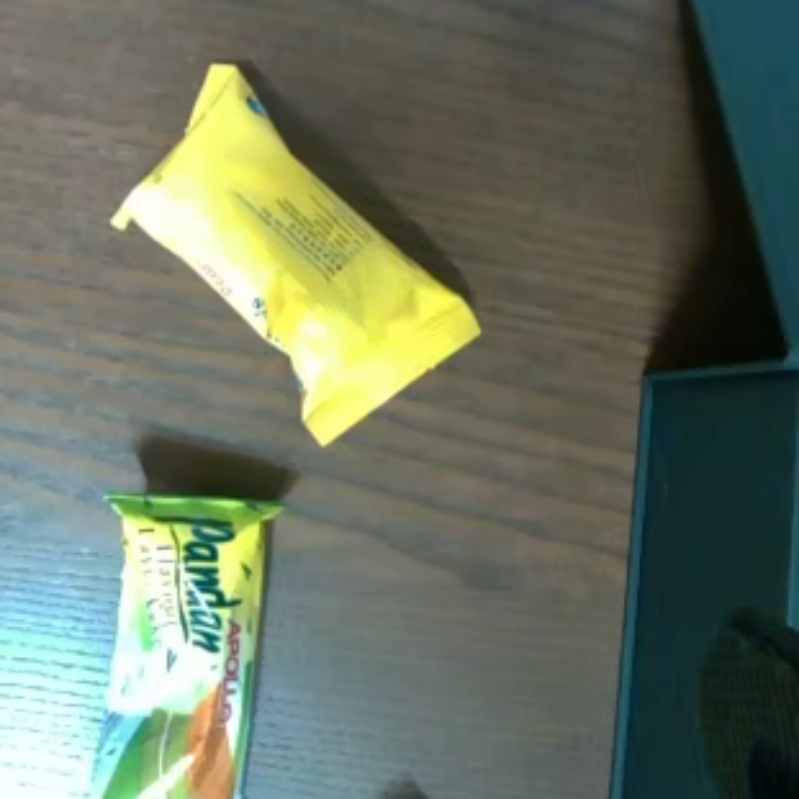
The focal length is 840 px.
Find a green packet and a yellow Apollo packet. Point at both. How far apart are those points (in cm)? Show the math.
Green packet: pixel (170, 756), depth ~ 25.1 cm
Yellow Apollo packet: pixel (235, 206), depth ~ 25.4 cm
Difference in the image plane ~ 16.8 cm
Depth difference = 25.4 - 25.1 = 0.3 cm
Distance = sqrt(difference in the image plane**2 + depth difference**2) = sqrt(16.8**2 + 0.3**2) = 16.8 cm
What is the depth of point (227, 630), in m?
0.25
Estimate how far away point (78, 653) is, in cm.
27.4
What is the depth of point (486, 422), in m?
0.29
